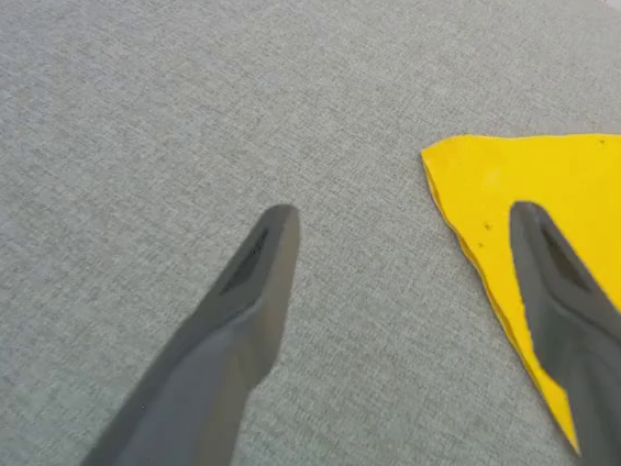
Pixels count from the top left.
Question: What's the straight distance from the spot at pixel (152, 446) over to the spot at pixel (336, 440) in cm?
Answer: Best guess: 9.7 centimetres.

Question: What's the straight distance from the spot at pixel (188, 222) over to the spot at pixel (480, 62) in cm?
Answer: Best guess: 17.0 centimetres.

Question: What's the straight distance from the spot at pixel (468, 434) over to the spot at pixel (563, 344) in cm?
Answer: Best guess: 9.2 centimetres.

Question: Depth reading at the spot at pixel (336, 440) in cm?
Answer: I'd say 15.4 centimetres.

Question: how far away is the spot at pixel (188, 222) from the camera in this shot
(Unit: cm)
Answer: Roughly 17.9 centimetres.

